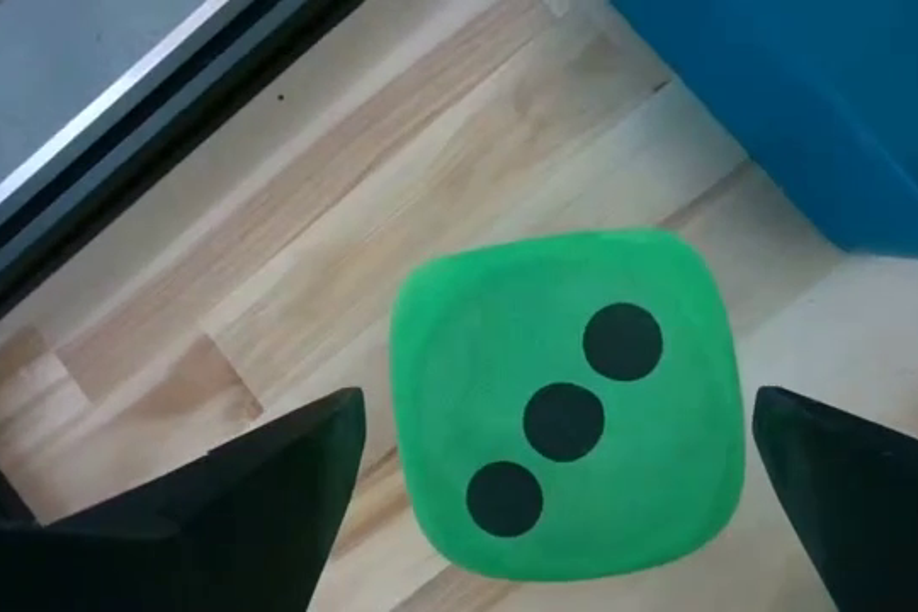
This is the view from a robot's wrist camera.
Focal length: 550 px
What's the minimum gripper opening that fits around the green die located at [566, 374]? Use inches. around 3.0 in
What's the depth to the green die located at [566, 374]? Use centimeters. around 12.0 cm
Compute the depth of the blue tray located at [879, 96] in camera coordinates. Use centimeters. around 18.8 cm
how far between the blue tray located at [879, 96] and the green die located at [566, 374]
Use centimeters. around 16.0 cm
